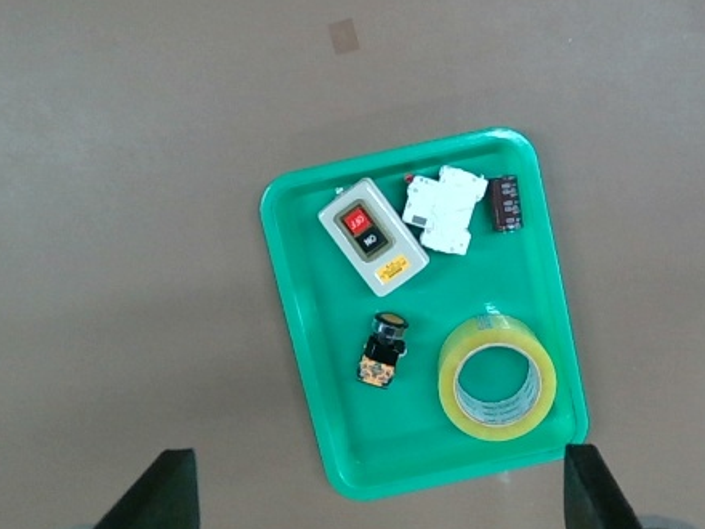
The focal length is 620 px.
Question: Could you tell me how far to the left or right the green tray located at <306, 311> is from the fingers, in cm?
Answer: 10.3 cm to the left

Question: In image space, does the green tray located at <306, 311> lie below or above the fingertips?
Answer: above

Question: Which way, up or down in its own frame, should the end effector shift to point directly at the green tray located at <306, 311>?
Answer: down

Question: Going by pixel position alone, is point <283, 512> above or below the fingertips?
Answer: below

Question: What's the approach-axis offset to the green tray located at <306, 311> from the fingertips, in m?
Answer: 0.432 m

